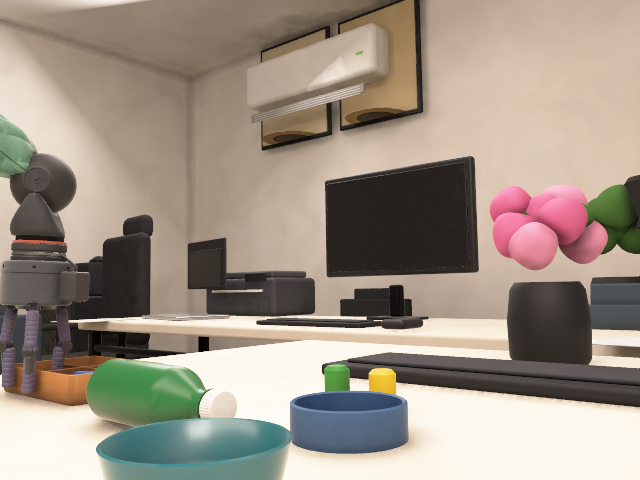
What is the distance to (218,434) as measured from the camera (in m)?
0.374

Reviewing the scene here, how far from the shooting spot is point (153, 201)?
4.827 metres

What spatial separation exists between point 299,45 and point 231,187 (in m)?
1.218

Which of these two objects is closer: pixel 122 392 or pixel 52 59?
pixel 122 392

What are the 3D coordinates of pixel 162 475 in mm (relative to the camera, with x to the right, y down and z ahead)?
(-73, 109, 277)

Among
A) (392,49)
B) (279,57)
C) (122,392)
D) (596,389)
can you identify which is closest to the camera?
(122,392)

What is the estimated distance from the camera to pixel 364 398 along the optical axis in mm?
553

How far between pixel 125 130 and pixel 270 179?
1.225m

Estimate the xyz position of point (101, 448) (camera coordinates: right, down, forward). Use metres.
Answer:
(-0.113, 0.108, 0.311)

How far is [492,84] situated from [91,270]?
2.723 metres

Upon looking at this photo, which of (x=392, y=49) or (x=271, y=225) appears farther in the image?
(x=271, y=225)

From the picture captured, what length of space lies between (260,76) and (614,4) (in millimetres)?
2300

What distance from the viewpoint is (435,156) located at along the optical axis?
3.597 meters

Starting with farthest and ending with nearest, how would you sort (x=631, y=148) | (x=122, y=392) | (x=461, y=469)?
1. (x=631, y=148)
2. (x=122, y=392)
3. (x=461, y=469)

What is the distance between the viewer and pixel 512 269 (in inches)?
128.13

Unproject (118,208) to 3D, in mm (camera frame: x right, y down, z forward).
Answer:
(-1537, -240, 4583)

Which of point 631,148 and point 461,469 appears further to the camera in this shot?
point 631,148

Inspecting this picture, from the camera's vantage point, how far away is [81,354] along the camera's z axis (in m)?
3.340

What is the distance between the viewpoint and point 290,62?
161.94 inches

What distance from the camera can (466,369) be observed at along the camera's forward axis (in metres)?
0.760

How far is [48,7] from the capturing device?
385.5cm

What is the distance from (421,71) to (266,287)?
5.567 ft

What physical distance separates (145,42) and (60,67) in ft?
2.052
